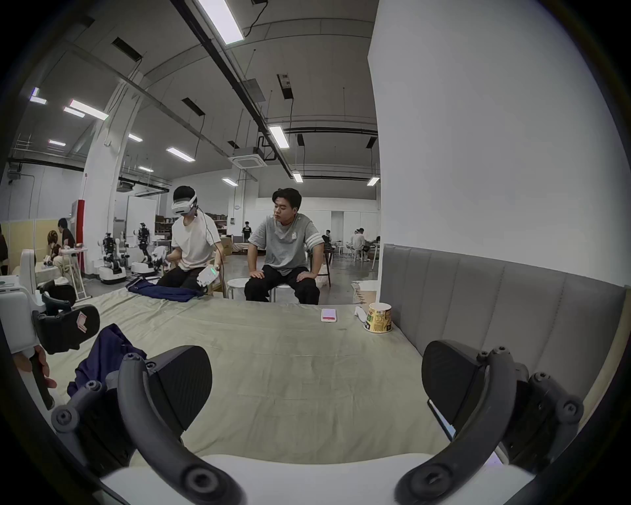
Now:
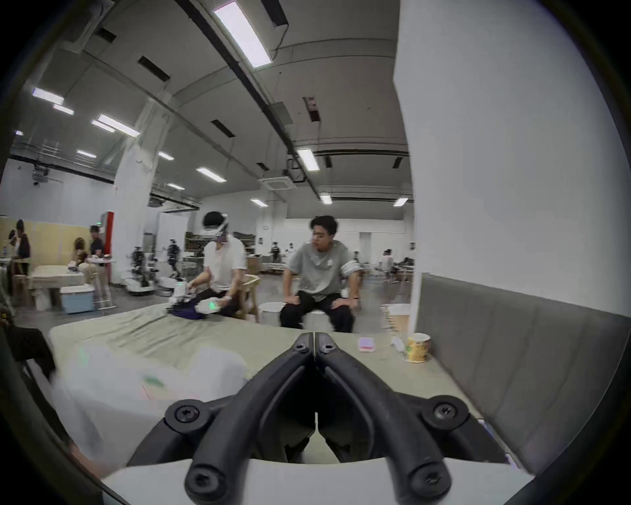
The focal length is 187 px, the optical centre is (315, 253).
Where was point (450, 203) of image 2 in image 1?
[413, 173]
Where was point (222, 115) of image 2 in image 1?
[193, 93]
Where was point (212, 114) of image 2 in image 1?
[183, 93]
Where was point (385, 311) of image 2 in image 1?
[356, 287]
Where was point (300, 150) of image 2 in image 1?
[271, 127]
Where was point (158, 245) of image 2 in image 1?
[129, 230]
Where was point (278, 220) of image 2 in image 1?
[250, 200]
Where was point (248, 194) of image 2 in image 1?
[218, 174]
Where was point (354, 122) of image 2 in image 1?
[328, 101]
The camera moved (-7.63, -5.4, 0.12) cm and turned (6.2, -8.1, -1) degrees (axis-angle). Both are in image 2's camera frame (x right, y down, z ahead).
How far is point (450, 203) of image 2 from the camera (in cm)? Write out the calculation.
Same point in image 1: (413, 173)
Lens distortion: too large to triangulate
Depth by eye ≈ 81.5 cm
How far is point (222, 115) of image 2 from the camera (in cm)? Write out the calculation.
Same point in image 1: (193, 93)
Lens distortion: too large to triangulate
Depth by eye ≈ 445.6 cm
